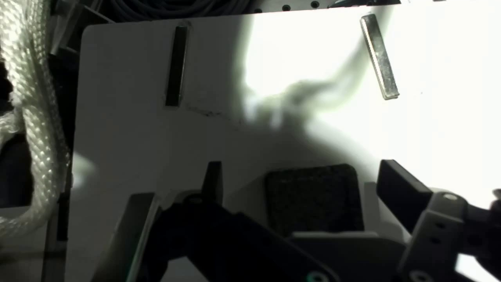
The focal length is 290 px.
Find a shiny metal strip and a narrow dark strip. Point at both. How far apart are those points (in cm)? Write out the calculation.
Shiny metal strip: at (379, 57), depth ≈ 19.4 cm
Narrow dark strip: at (177, 67), depth ≈ 20.4 cm
Offset in the image plane ≈ 13.9 cm
Depth offset = 20.4 - 19.4 = 1.0 cm
Straight-line distance = √(offset in the image plane² + depth offset²) = √(13.9² + 1.0²) = 13.9 cm
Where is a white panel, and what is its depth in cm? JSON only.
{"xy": [125, 148], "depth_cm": 19.6}
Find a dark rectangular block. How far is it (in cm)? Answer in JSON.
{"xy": [313, 195], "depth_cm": 16.6}
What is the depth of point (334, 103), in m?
0.19
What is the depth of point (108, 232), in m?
0.19
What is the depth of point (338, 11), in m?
0.20
